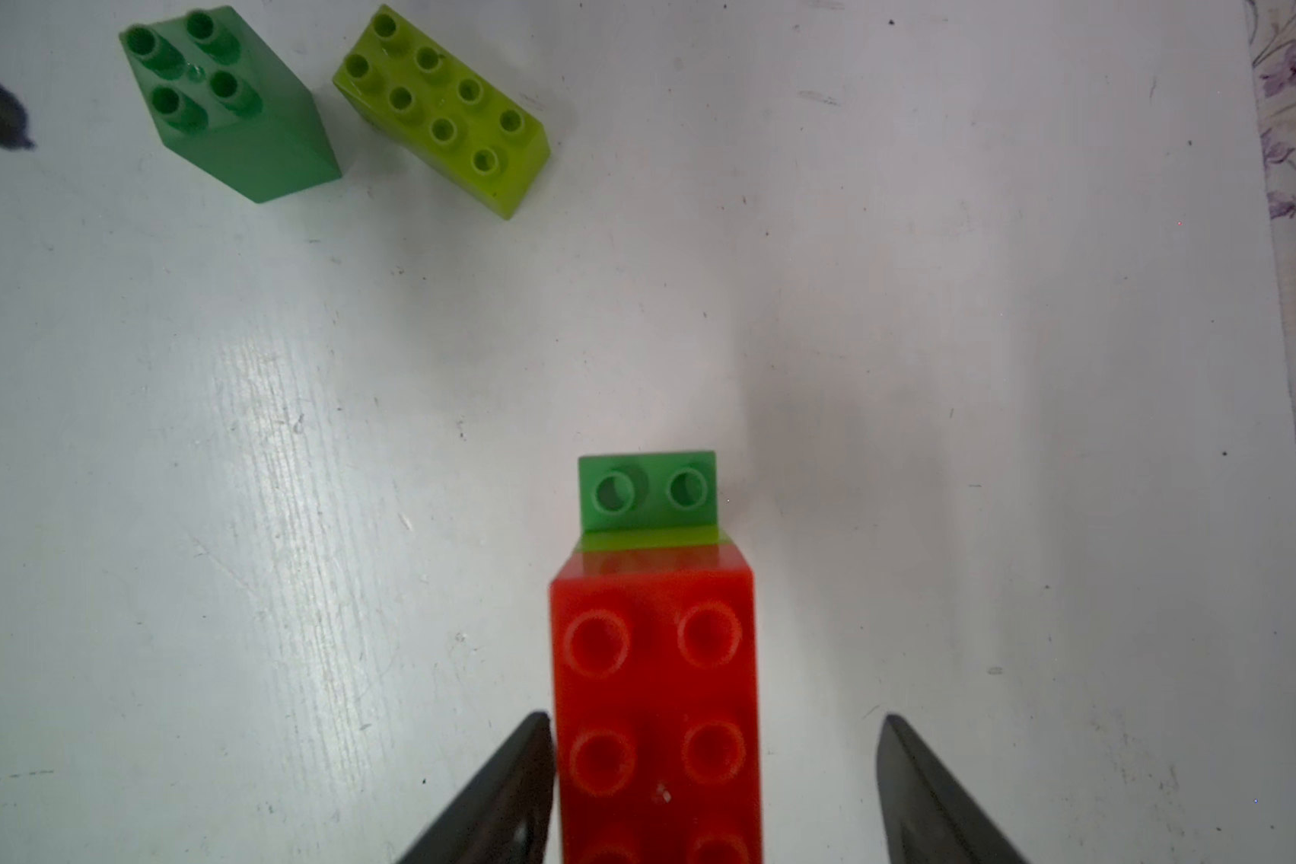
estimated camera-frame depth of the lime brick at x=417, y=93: 0.18 metres
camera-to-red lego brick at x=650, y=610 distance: 0.08 metres
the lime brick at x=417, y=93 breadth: 0.03 metres
